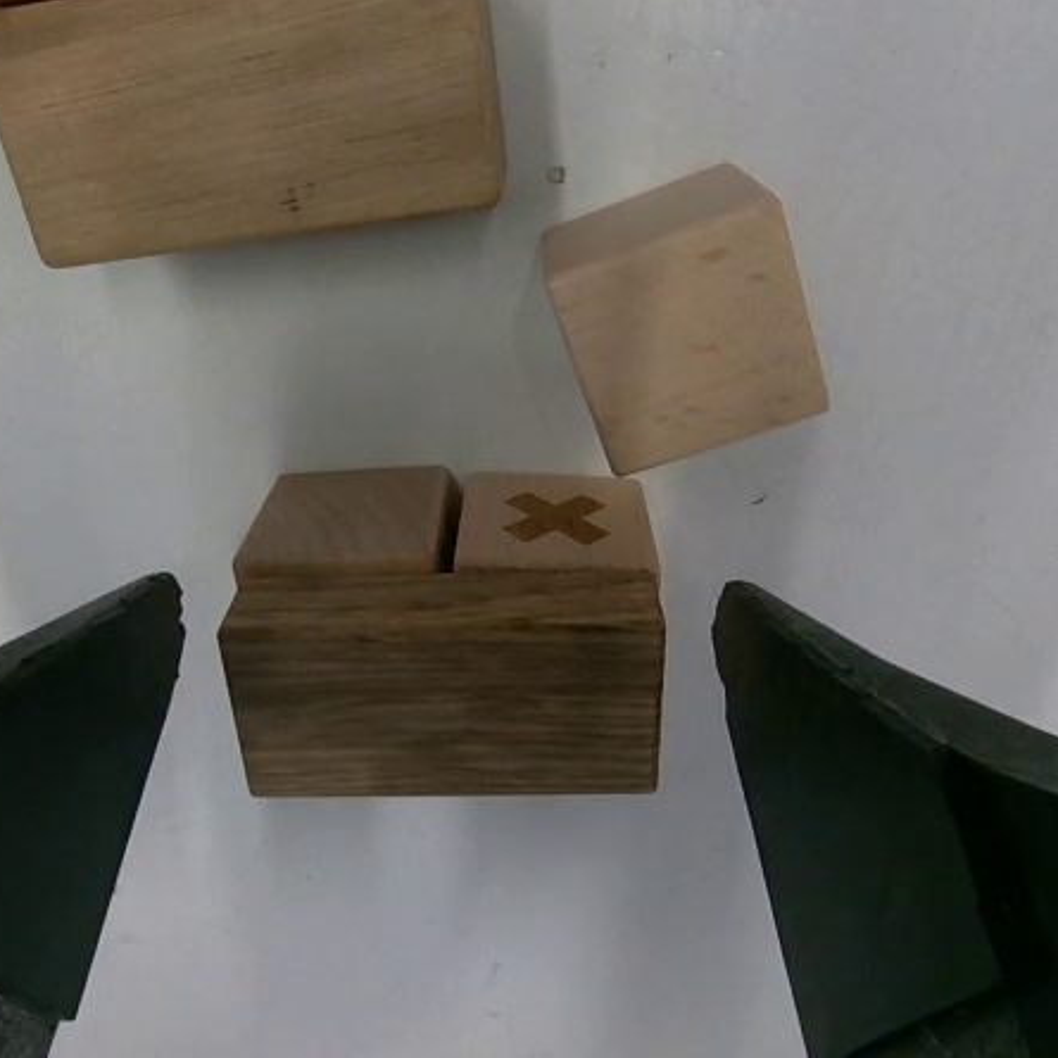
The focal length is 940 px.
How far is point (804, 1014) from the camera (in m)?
0.11
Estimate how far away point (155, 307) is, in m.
0.15
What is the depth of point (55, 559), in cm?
17.4
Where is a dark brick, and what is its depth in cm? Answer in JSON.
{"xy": [443, 690], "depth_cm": 12.7}
